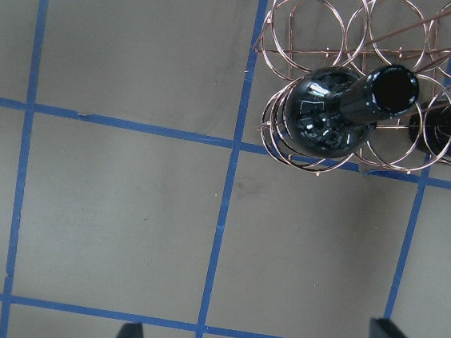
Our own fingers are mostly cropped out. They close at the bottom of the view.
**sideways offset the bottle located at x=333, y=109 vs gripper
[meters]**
0.062 m to the right

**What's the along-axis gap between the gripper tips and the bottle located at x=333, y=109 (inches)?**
4.2 in

